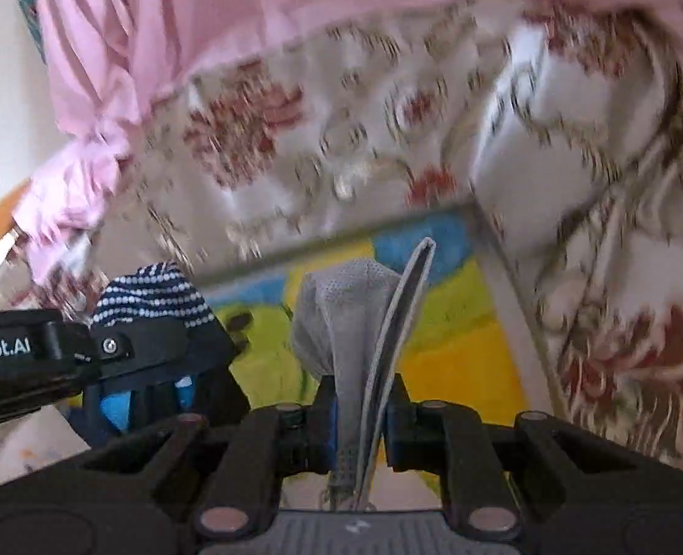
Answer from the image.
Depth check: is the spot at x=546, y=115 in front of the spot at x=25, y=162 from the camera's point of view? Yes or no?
yes
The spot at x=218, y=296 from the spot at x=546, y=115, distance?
about 29.9 centimetres
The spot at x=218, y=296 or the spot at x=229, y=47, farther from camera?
the spot at x=229, y=47
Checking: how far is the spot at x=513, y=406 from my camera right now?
about 21.6 centimetres
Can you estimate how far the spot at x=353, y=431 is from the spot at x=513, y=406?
about 13.7 centimetres
